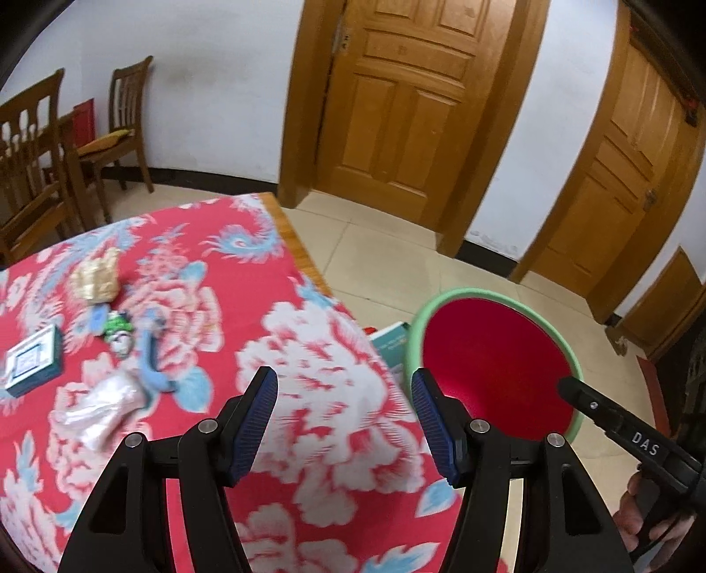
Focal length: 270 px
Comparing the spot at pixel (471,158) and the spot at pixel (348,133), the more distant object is the spot at pixel (348,133).
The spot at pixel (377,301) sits 41.2 inches from the camera.
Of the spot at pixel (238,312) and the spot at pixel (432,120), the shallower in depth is the spot at pixel (238,312).
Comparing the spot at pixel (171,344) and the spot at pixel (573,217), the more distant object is the spot at pixel (573,217).
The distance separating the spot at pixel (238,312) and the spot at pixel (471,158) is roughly 51.3 inches.
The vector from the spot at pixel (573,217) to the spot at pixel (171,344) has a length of 71.3 inches.
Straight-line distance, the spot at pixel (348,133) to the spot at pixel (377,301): 36.7 inches.
